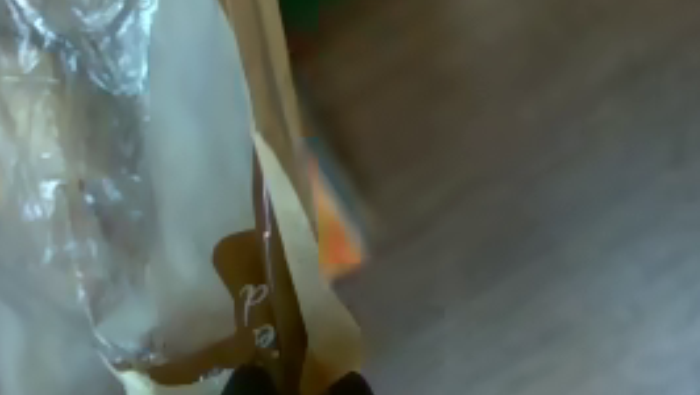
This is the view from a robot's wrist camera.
<question>distance from camera to the spot at <561, 22>? In inches, please. A rough figure will do.</question>
<answer>9</answer>
<question>Range to the spot at <314, 6>? In inches, please. A rough figure will do.</question>
<answer>9</answer>
<question>Tell me how far into the scene the spot at <603, 301> sits, measured from the camera. In inches, please. A rough figure will do.</question>
<answer>10</answer>
<question>Please report the distance between the lens and the spot at <359, 114>. In inches, please. A rough figure will do.</question>
<answer>9</answer>
<question>Does the spot at <343, 85> sit beyond the 4 inches mark from the camera? (yes/no)</question>
<answer>Yes.</answer>
<question>Depth to the spot at <335, 151>, please. In inches, please. A rough figure will do.</question>
<answer>9</answer>
